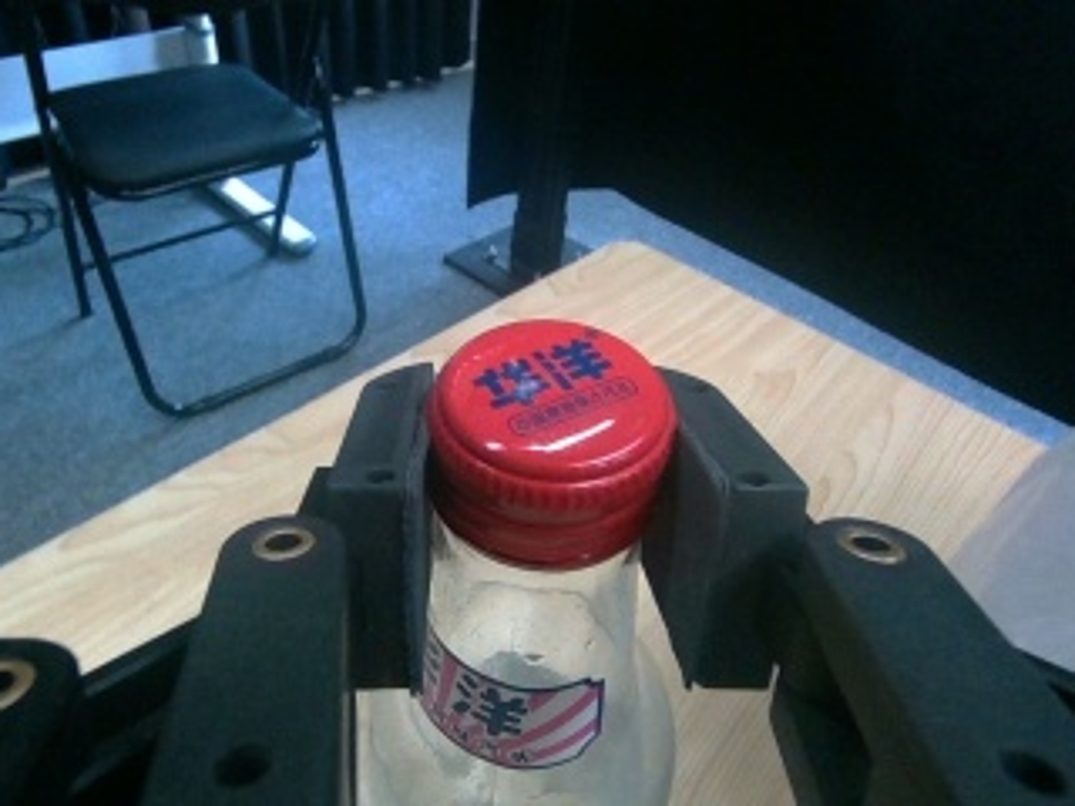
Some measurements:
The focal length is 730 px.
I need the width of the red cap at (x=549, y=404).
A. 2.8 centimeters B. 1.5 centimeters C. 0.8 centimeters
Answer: A
